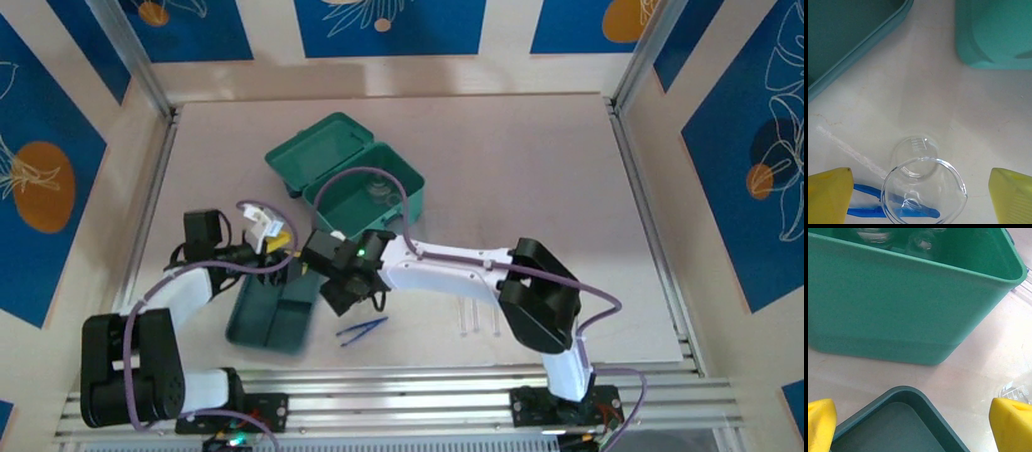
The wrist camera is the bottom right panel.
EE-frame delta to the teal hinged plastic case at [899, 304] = 0.3in left, 1.3in up, 2.2in forward
